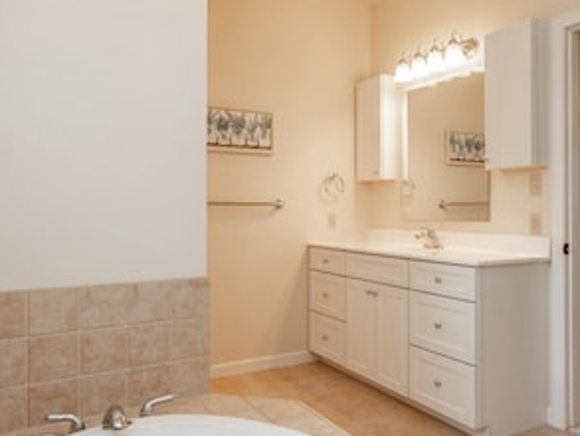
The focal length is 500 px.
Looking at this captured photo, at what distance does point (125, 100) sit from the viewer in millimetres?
1648

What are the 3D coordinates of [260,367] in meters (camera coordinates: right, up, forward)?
(-0.19, -1.00, 3.40)

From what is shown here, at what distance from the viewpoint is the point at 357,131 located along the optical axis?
3.68m

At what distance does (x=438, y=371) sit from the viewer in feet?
8.10

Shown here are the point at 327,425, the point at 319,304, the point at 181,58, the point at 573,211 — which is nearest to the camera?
the point at 327,425

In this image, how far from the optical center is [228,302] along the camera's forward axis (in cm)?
330

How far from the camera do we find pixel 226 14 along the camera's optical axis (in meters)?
3.27

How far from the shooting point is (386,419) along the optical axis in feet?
8.63

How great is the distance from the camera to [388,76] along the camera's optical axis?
11.4ft

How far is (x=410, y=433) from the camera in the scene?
2.46 m

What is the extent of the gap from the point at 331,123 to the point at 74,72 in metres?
2.29

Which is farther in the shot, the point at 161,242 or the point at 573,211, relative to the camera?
the point at 573,211

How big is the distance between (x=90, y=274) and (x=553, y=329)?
2.18m

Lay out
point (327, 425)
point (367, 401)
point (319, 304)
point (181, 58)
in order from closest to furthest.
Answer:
point (327, 425) < point (181, 58) < point (367, 401) < point (319, 304)

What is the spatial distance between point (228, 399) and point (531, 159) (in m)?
1.86

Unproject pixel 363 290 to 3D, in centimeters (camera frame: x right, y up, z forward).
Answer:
(45, -43, 301)

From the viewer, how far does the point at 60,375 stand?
1556 millimetres

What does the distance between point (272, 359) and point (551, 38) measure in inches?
101

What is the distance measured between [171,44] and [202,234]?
0.66 m

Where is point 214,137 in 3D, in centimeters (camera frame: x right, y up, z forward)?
(-47, 52, 322)

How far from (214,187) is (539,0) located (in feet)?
7.05

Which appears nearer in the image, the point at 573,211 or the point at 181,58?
the point at 181,58

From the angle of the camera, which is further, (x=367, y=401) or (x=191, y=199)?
(x=367, y=401)
